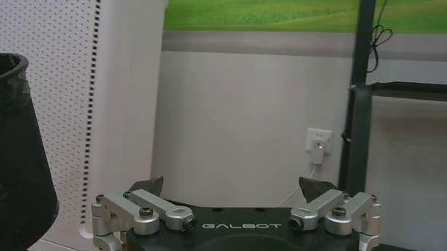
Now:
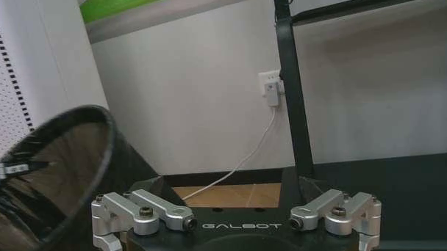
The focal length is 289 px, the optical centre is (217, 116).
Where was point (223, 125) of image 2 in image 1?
[256, 169]
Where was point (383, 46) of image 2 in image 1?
[440, 138]
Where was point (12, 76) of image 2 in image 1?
[94, 55]
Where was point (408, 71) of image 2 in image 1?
out of view
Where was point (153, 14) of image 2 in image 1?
[221, 42]
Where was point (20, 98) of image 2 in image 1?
[92, 78]
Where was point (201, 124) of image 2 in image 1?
[233, 160]
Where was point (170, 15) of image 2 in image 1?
[238, 48]
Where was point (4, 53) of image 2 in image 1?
[96, 31]
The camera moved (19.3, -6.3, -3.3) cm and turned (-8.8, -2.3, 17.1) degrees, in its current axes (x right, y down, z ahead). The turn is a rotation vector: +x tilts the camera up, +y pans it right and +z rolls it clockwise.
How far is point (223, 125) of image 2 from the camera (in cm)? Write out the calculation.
Match in image 1: (256, 169)
Lens distortion: small
Without the rotation = (256, 169) rotated by (8.8, 2.3, -17.1) degrees = (274, 110)
Disparity in x = 274 - 223 = 51 px
Pixels from centre = 274 - 217 = 57 px
Depth = (focal length · move right - pixels from centre · move ahead) / disparity = (289 · 19.3 - 57 · (-3.3)) / 51 = (5577.7 - (-188.1)) / 51 = 5765.8 / 51 = 113.1 cm
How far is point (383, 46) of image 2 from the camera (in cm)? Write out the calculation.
Match in image 1: (440, 138)
Lens distortion: small
Without the rotation = (440, 138) rotated by (8.8, 2.3, -17.1) degrees = (453, 22)
Disparity in x = 453 - 383 = 70 px
Pixels from centre = 453 - 217 = 236 px
Depth = (focal length · move right - pixels from centre · move ahead) / disparity = (289 · 19.3 - 236 · (-3.3)) / 70 = (5577.7 - (-778.8)) / 70 = 6356.5 / 70 = 90.8 cm
